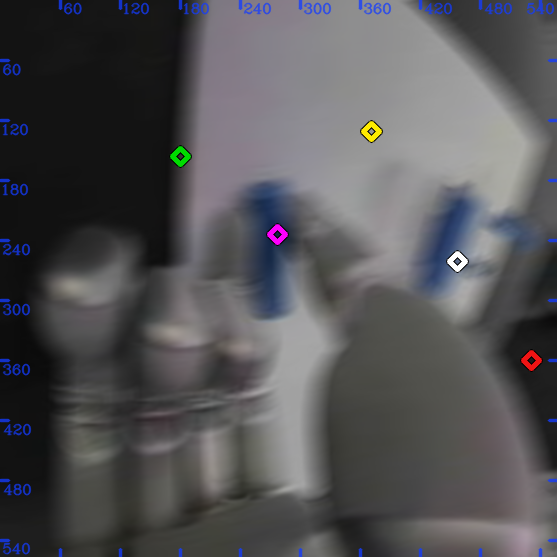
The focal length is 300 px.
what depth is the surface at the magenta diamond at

124 mm

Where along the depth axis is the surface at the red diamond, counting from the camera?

1636 mm

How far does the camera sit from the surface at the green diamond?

107 mm

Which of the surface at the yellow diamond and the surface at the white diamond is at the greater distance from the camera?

the surface at the white diamond

